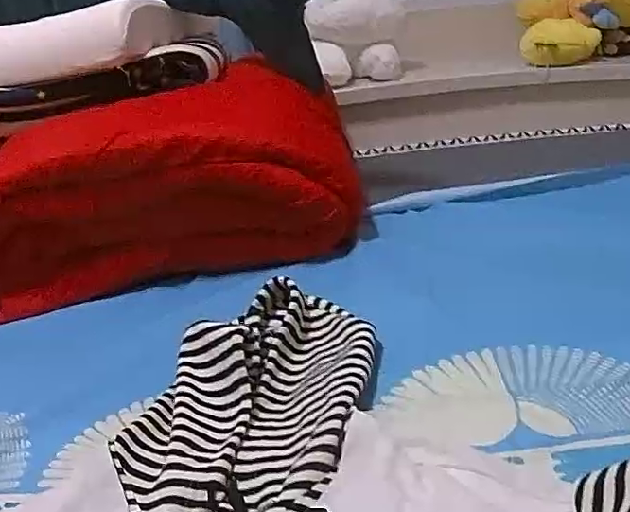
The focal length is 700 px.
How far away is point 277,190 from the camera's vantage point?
35.30 inches

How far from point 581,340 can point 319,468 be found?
0.298 m

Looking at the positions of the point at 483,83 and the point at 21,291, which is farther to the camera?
the point at 483,83

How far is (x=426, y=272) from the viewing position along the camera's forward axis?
2.761ft

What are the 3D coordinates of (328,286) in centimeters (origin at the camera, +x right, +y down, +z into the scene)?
(1.6, 3.6, 86.1)

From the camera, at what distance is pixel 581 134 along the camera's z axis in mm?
1256

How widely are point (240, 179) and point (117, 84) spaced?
0.867 feet

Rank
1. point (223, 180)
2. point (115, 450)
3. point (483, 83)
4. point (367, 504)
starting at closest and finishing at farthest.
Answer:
1. point (367, 504)
2. point (115, 450)
3. point (223, 180)
4. point (483, 83)

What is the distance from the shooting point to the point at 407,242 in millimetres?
939

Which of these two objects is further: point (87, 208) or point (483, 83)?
point (483, 83)

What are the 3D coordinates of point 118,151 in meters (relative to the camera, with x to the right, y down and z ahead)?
(-0.252, -0.136, 0.878)

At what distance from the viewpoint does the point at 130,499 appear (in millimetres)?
508

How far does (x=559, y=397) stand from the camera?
0.561 meters

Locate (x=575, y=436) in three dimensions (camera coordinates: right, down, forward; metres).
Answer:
(0.199, 0.137, 0.507)

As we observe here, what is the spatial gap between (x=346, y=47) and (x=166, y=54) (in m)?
0.500

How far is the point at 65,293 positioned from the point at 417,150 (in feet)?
2.280

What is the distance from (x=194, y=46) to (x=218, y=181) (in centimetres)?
23.9

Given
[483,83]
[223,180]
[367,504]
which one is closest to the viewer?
[367,504]

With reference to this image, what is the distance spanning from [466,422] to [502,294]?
23.3cm

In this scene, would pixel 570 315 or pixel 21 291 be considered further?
pixel 21 291

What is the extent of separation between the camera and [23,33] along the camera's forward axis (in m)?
0.984

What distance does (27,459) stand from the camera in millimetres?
641

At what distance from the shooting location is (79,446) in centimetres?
64.9
